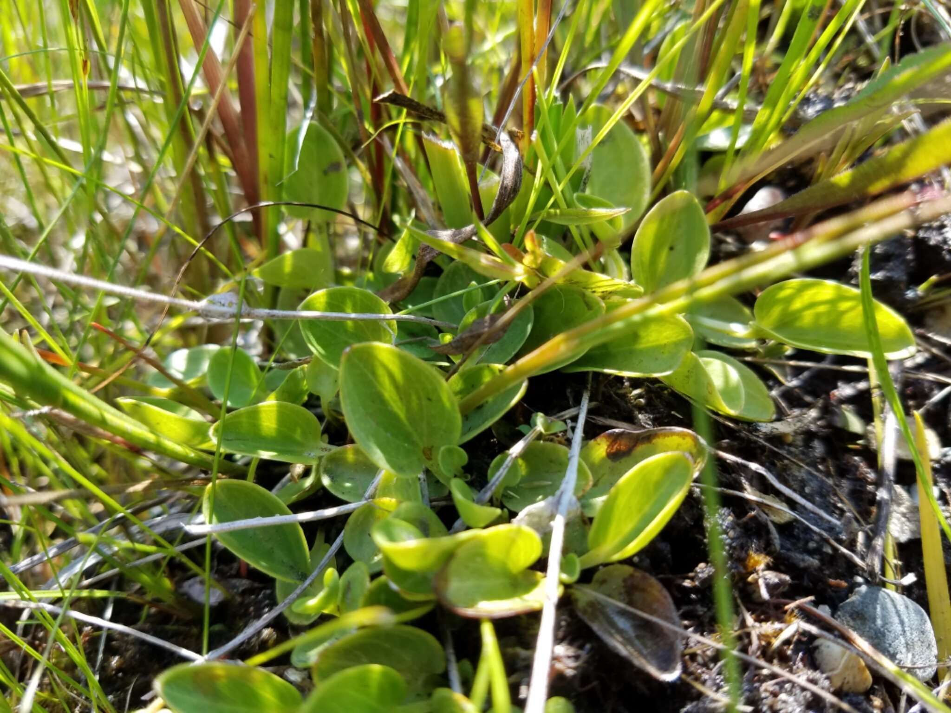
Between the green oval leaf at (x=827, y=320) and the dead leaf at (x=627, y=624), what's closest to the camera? the dead leaf
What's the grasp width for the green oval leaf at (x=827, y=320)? around 12 mm
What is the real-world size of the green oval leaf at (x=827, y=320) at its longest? around 29 mm
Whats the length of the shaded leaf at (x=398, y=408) around 25 mm
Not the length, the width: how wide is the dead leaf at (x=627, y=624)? around 13 mm
